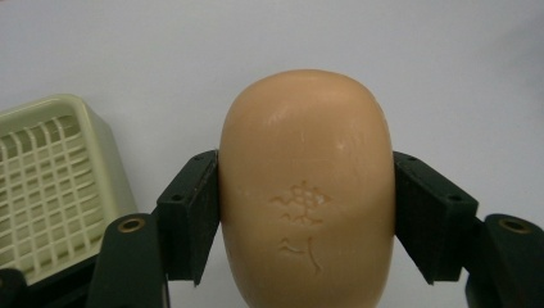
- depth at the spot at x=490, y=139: 8.7 inches
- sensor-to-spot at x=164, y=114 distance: 8.6 inches
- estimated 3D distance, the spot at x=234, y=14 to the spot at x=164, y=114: 5.1 inches
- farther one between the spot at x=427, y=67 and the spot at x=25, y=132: the spot at x=427, y=67
